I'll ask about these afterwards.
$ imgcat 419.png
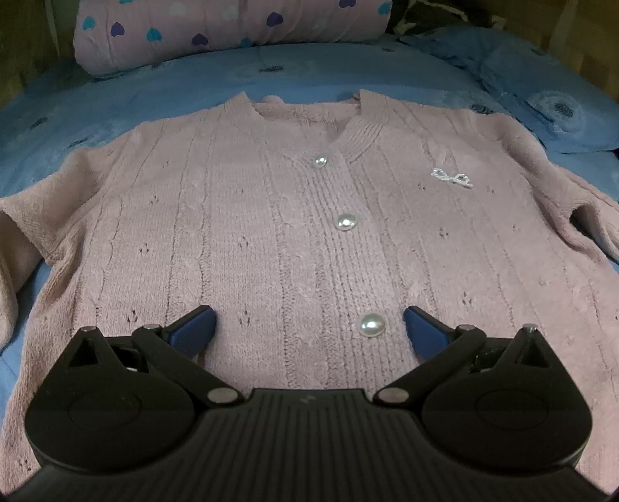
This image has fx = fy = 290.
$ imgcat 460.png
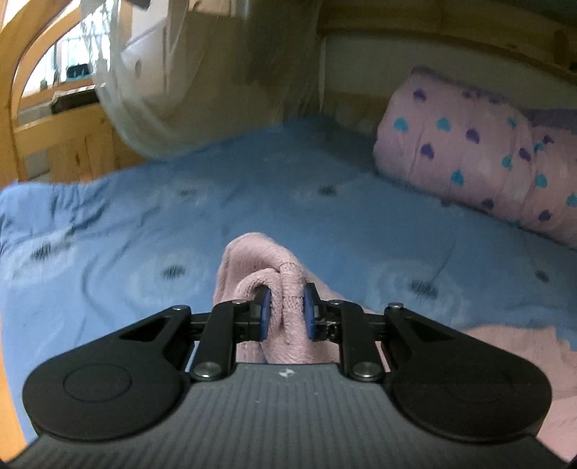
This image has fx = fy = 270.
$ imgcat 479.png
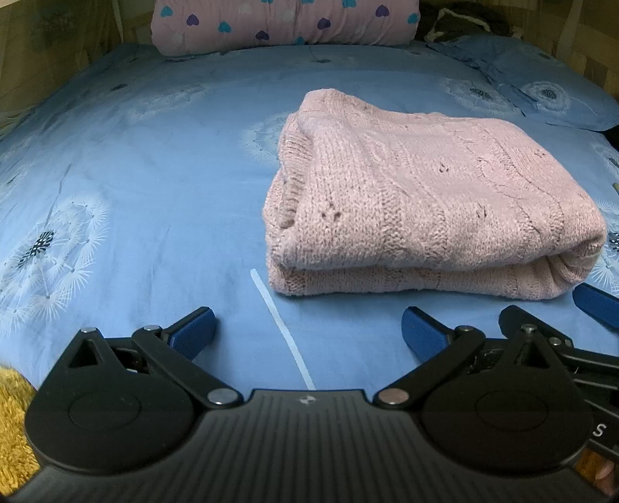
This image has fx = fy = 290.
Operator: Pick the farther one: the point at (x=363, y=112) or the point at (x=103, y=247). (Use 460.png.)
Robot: the point at (x=363, y=112)
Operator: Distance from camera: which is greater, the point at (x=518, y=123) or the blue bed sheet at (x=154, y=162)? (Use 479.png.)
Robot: the point at (x=518, y=123)
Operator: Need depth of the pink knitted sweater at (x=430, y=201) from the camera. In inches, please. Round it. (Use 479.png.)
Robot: approximately 5 in
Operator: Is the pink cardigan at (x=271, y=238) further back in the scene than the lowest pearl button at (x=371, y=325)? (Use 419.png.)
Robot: yes
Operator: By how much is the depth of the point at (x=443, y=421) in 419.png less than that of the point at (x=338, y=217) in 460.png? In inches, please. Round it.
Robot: 21 in
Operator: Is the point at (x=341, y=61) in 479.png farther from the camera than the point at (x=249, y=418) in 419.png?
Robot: yes
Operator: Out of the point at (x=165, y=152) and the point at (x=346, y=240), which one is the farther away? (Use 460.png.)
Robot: the point at (x=165, y=152)
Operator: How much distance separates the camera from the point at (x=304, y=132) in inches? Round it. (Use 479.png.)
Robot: approximately 7 in
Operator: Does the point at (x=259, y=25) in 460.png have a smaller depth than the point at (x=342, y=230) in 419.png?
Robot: no
